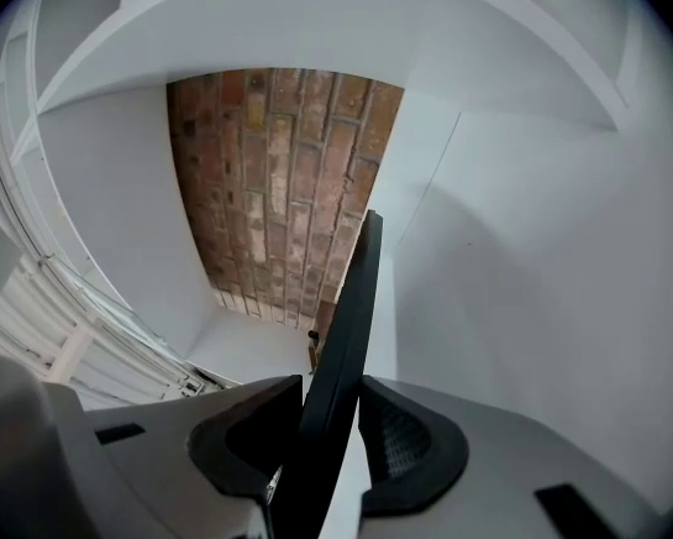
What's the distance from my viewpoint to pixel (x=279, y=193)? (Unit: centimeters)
Depth: 41.1 cm.
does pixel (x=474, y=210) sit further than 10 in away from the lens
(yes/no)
no
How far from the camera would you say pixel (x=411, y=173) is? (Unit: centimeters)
26.7 cm or so.
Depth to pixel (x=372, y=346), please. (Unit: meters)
It's about 0.337 m away.
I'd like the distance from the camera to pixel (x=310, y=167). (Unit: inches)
Its depth is about 14.3 in.
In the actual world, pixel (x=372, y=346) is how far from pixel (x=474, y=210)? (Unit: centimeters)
~28.3 cm
